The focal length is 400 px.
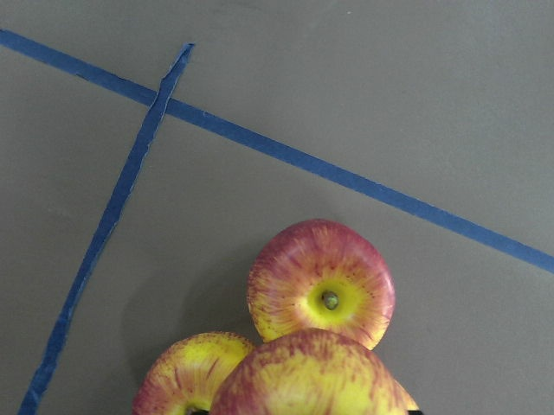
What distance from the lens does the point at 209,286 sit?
0.234 metres

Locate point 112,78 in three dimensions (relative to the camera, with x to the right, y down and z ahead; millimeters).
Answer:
(-96, -77, 234)

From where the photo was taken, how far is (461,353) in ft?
0.808

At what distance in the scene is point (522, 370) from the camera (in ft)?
0.819

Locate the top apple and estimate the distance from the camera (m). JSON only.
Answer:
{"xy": [312, 375], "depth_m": 0.132}

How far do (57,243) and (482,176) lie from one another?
0.845 ft

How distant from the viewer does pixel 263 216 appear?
0.783 feet

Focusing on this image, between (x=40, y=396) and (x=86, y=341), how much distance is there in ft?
0.125

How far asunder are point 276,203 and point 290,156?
2.9 centimetres

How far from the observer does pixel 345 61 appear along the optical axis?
247 mm

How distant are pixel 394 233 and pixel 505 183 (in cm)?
8.0

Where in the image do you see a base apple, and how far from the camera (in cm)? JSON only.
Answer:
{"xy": [322, 284], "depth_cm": 19.8}

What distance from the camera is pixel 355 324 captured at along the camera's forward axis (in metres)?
0.200

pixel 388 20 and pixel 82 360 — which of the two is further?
pixel 388 20

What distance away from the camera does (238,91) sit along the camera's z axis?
0.241m

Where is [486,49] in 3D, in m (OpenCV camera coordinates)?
(0.134, -0.103, 0.256)

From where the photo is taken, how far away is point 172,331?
0.231 meters

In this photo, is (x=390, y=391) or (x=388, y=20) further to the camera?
(x=388, y=20)

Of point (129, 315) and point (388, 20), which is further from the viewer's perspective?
point (388, 20)
